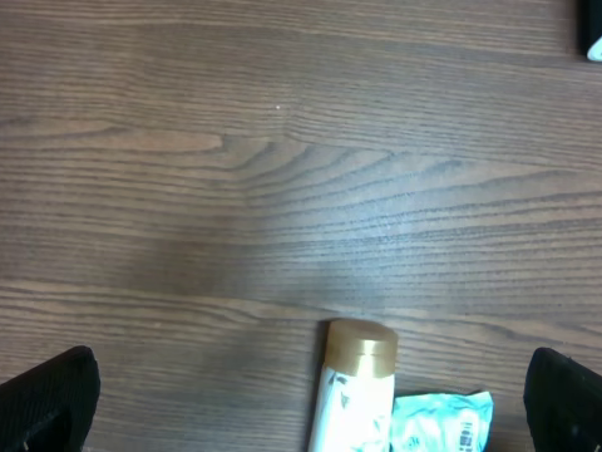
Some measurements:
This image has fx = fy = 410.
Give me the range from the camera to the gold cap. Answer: Around 26.0 cm
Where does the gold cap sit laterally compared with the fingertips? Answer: Right 3.6 cm
